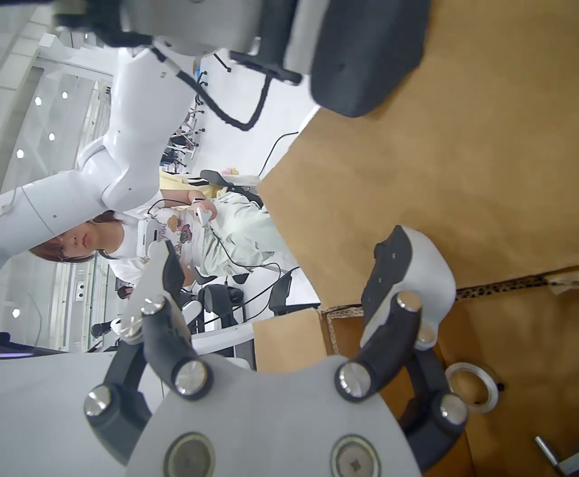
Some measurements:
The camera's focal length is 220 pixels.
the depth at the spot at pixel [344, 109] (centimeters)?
9.4
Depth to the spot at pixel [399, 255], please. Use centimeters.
8.5
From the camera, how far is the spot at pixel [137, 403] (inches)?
2.5
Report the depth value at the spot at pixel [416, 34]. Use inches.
2.9
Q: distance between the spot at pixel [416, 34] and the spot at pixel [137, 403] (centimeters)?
15.9
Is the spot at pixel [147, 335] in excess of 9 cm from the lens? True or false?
False.
